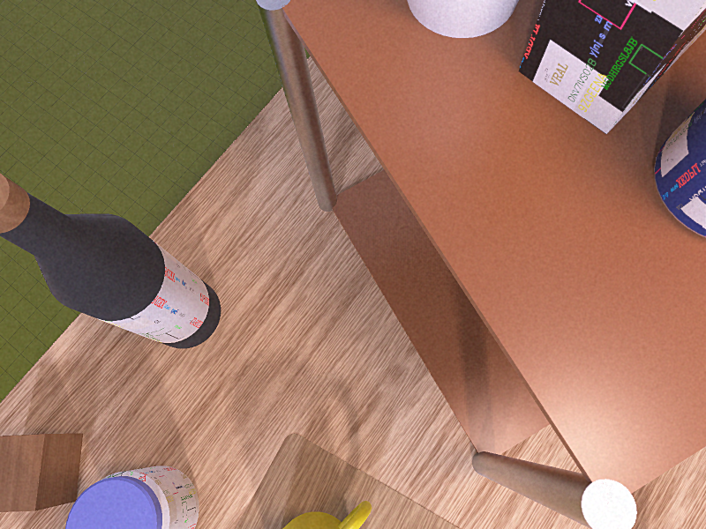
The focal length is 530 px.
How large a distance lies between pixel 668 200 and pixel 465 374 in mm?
311

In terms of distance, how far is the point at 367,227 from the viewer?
0.578 metres

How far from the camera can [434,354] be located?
20.97 inches

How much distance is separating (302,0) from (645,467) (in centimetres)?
29.8

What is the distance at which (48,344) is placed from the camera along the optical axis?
1.280 meters

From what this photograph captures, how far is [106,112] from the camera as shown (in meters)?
1.469

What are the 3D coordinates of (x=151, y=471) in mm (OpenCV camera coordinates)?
(-179, 184, 469)

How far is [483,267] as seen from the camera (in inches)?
10.01

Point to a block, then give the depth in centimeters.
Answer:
(39, 471), 46.7 centimeters

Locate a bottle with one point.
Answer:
(110,270)

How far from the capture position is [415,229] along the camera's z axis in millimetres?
574

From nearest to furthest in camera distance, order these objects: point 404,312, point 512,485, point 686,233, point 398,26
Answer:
point 686,233
point 398,26
point 512,485
point 404,312

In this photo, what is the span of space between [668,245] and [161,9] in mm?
1674

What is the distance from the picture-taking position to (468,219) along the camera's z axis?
0.860 ft

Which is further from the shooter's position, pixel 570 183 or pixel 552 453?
pixel 552 453

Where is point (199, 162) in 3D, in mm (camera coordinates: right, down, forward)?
(-409, -271, 1404)

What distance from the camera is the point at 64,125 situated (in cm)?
146.4

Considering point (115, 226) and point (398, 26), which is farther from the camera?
point (115, 226)

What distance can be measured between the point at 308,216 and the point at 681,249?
0.402m
